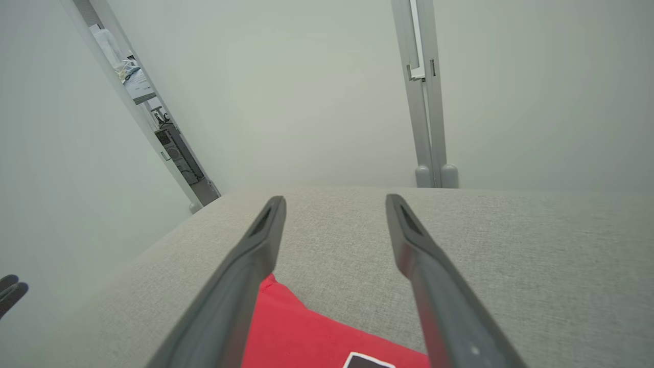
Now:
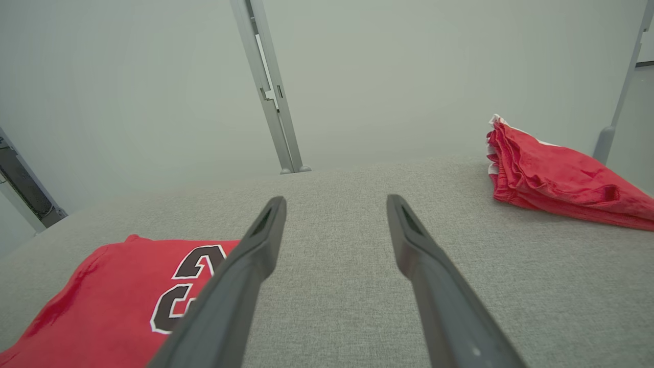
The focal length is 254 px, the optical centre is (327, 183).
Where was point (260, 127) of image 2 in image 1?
[399, 114]
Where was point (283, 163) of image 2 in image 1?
[421, 159]
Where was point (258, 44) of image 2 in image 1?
[412, 8]
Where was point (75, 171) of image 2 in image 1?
[220, 150]
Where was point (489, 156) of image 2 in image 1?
out of view
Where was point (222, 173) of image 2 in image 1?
[348, 163]
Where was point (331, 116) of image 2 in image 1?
[505, 101]
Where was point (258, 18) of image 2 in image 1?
out of view
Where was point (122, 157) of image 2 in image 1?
[257, 140]
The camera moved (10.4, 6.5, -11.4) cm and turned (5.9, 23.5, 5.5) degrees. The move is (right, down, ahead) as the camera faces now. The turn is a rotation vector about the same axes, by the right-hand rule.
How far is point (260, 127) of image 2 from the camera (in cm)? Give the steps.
Match in image 1: (399, 114)
Lens distortion: small
With the camera's turn undone = (399, 114) rotated by (-5.9, -23.5, -5.5) degrees = (287, 142)
Disparity in x = 287 - 260 = 27 px
Pixels from centre = 287 - 327 = -40 px
Depth = (focal length · move right - pixels from centre · move ahead) / disparity = (254 · 10.4 - (-40) · (-11.4)) / 27 = (2641.6 - 456) / 27 = 2185.6 / 27 = 80.9 cm
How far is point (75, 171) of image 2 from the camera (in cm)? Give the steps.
Match in image 1: (220, 150)
Lens distortion: too large to triangulate
Depth by eye ≈ 91.6 cm
